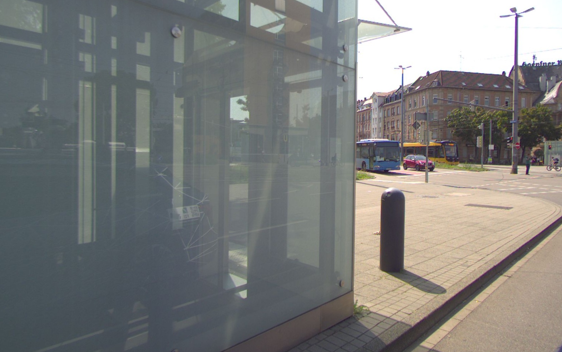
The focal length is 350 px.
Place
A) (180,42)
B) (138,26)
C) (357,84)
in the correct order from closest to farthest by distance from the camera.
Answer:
(138,26) < (180,42) < (357,84)

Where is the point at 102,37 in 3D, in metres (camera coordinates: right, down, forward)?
(-0.84, -0.63, 1.67)

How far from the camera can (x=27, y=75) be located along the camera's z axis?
1.49 m

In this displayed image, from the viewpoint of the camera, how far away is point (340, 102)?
2.94m

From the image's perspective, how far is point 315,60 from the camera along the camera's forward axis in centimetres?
270

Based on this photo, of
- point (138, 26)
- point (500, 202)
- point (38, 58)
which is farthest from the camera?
point (500, 202)

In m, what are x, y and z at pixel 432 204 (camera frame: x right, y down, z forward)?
(4.67, 0.83, 10.82)

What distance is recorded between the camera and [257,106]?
2.34 m

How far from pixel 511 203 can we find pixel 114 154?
12.0 m

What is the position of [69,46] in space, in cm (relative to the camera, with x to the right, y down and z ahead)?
(-93, -55, 158)

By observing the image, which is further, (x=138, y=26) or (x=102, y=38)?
(x=138, y=26)

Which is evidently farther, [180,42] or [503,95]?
[503,95]

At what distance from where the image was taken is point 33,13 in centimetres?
148

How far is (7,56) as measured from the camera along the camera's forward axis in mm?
1431

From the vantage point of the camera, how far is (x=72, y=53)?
5.24 feet

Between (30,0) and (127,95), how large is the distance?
0.50 m

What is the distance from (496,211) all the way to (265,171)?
9.00 metres

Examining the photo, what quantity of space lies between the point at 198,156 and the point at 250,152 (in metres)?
0.38

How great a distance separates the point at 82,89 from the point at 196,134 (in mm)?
614

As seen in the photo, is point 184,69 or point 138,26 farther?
point 184,69

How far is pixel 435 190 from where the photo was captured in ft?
50.3

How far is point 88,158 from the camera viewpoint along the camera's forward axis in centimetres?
167

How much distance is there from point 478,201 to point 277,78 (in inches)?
445
